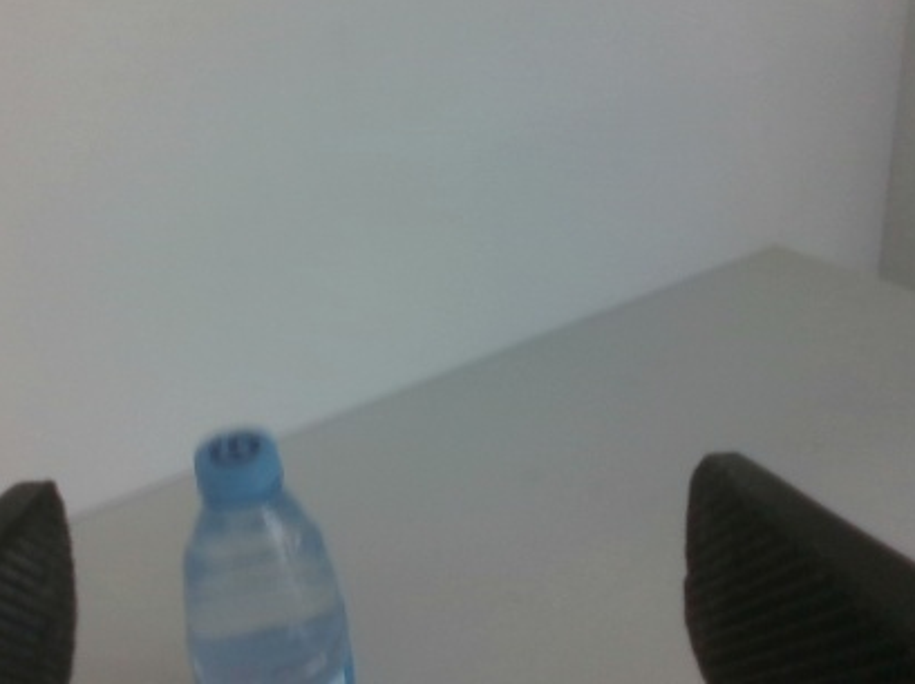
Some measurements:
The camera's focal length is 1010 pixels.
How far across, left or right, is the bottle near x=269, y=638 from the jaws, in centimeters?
left 3.7 cm

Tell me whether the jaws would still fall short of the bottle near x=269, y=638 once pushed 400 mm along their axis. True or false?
false

